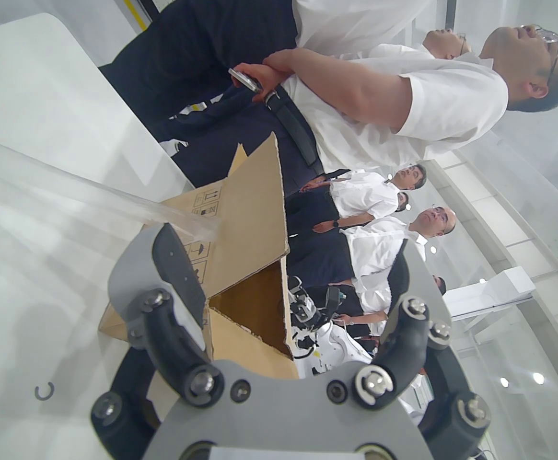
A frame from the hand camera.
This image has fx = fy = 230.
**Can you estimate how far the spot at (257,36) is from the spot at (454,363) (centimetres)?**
76.8 centimeters.

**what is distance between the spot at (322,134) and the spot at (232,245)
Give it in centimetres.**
43.7 centimeters.

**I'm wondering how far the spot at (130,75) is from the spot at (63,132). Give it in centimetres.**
49.6 centimeters.

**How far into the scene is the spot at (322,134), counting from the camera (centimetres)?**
58.5 centimeters.

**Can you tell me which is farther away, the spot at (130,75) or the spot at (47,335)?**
The spot at (130,75).

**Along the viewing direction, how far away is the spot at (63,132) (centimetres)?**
31.5 centimeters.

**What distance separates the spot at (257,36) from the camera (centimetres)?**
58.8 centimeters.

